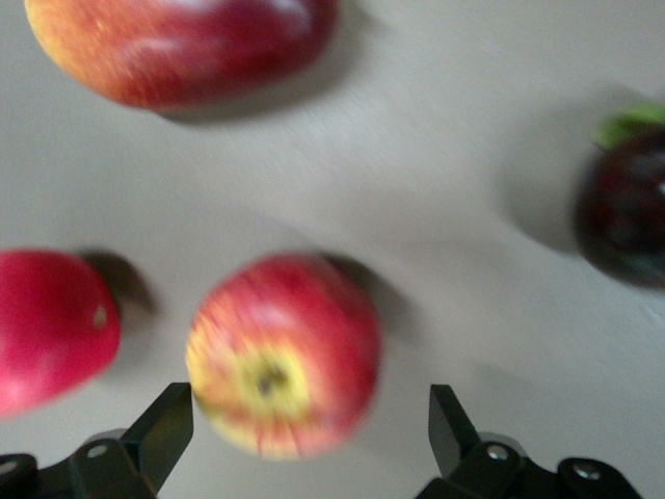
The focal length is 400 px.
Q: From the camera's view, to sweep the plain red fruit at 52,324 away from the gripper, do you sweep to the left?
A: yes
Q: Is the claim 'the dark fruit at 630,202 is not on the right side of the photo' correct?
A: no
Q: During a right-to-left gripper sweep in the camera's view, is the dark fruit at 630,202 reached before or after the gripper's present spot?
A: before
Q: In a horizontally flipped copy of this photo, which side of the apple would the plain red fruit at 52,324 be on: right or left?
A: right
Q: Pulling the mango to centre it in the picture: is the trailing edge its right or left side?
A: left
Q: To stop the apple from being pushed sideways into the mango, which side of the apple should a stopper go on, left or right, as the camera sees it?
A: left
